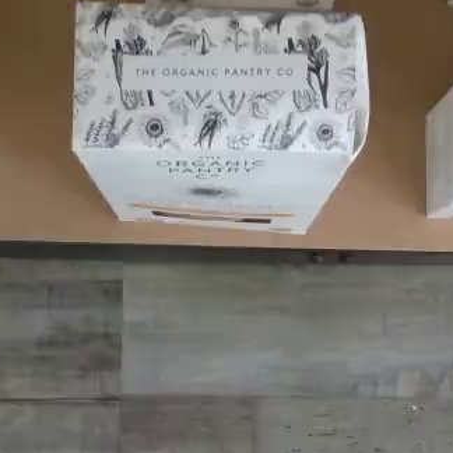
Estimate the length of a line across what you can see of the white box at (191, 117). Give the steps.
True size ≈ 12.2 cm
Edge pixels: (74, 112), (367, 125)
Size in pixels = √((367 - 74)² + (125 - 112)²) = 293 px
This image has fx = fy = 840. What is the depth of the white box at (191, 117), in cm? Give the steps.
Distance from the camera = focal length × true size / size in pixels = 840 × 12.2 / 293 = 35.0 cm
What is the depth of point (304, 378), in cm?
59.5
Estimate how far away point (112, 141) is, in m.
0.355
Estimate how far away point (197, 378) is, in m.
0.599
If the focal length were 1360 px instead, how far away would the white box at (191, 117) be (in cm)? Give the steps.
Distance from the camera = focal length × true size / size in pixels = 1360 × 12.2 / 293 = 56.6 cm
